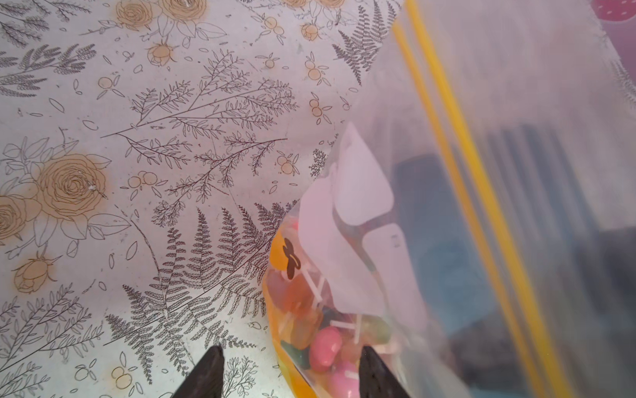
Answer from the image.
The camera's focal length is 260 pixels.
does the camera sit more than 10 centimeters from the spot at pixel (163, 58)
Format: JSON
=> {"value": true}
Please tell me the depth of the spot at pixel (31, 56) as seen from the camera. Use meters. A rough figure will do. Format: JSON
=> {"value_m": 0.17}
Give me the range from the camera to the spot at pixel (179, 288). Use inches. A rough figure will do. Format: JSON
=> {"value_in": 7}
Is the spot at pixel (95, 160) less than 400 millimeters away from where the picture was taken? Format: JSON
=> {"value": true}
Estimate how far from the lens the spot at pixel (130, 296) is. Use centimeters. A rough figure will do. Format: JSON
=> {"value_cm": 16}
